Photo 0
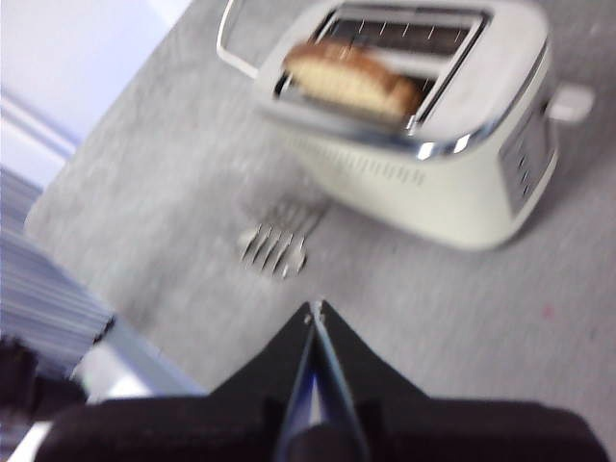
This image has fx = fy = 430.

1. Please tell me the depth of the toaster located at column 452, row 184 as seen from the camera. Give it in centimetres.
31.9
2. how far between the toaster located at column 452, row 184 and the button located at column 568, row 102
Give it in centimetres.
10.0
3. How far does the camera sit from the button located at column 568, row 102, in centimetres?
31.4
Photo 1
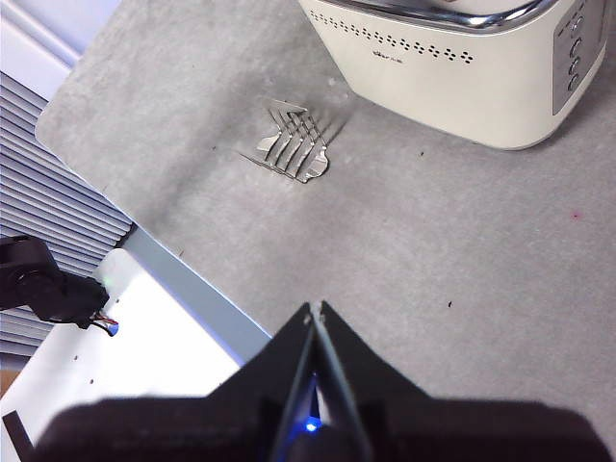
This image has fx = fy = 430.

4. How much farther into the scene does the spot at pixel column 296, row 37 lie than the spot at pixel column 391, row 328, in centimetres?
20.0
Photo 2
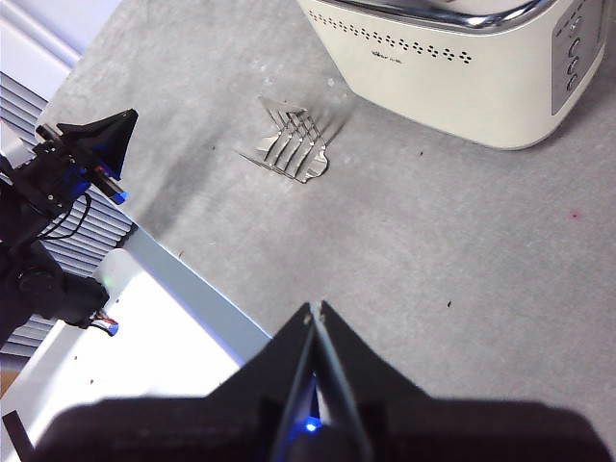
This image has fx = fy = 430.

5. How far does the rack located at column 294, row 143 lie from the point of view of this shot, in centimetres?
54.5
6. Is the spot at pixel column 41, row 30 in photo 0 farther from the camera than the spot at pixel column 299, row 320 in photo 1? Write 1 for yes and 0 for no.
1
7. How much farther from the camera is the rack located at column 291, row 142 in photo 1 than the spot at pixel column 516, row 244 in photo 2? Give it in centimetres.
15.7
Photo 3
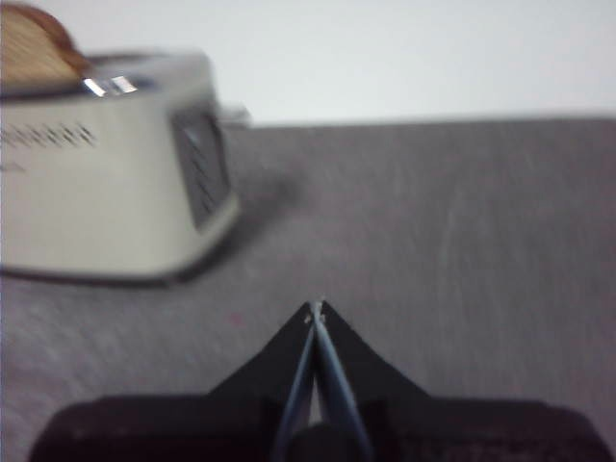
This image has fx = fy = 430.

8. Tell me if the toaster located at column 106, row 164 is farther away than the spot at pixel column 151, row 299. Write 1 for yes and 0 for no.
0
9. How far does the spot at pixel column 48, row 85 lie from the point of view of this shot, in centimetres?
29.9
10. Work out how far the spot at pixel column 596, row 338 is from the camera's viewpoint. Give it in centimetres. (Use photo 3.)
28.9
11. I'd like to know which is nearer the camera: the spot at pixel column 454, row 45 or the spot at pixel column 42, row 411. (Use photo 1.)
spot at pixel column 454, row 45
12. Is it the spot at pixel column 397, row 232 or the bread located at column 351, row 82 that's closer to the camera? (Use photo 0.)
bread located at column 351, row 82
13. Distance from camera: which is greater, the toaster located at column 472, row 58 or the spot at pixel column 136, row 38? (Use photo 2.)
spot at pixel column 136, row 38
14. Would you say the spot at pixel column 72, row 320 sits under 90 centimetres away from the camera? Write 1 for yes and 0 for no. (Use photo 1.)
1
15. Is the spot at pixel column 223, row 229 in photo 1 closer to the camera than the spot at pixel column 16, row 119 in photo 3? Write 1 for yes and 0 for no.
0
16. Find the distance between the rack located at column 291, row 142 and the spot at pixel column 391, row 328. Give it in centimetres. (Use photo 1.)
26.5
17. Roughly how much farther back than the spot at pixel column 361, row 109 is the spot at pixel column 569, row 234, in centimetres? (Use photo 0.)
6.0
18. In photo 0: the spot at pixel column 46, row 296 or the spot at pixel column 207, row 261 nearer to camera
spot at pixel column 207, row 261
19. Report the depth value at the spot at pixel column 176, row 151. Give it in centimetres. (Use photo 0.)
74.4
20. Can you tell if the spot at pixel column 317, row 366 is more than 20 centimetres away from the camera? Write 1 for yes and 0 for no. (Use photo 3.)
0
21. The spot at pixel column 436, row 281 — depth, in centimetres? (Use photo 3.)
35.6
